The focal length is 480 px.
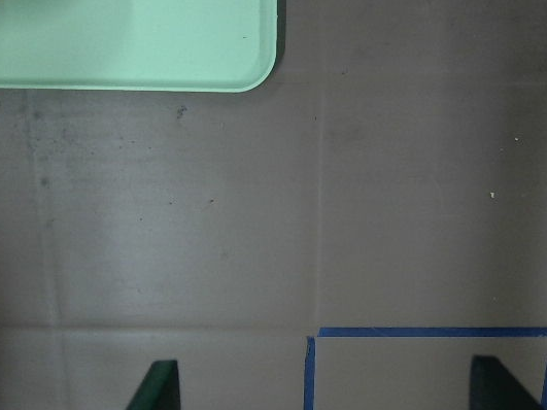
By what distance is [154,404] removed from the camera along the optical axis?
121 millimetres

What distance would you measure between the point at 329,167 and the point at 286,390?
0.747 ft

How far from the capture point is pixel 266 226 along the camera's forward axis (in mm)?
440

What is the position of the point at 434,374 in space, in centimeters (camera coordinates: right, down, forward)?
(15.9, 16.8, 47.3)

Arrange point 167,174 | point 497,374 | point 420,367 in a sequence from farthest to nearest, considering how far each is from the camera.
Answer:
point 420,367 → point 167,174 → point 497,374

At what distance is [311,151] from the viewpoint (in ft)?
1.389

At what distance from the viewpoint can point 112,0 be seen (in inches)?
15.56

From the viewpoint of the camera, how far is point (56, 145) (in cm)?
42.6

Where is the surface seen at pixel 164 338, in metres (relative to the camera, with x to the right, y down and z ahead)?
(-0.105, 0.129, 0.468)

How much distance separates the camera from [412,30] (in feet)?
1.305

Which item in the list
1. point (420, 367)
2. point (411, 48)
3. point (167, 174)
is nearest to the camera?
point (411, 48)

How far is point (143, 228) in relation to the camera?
1.452ft

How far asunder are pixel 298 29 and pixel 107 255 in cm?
26.6

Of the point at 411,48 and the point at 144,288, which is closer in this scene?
the point at 411,48

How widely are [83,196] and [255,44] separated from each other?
0.204m

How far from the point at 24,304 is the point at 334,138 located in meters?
0.331

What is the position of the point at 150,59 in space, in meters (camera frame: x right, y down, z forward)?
(-0.104, -0.123, 0.406)

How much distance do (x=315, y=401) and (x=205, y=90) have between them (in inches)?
12.56

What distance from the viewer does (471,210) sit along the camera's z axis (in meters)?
0.434

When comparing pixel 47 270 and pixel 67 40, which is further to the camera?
pixel 47 270

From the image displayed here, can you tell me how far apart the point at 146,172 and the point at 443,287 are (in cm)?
29.5

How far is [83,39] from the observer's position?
0.403 metres

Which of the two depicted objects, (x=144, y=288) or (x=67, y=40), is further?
(x=144, y=288)
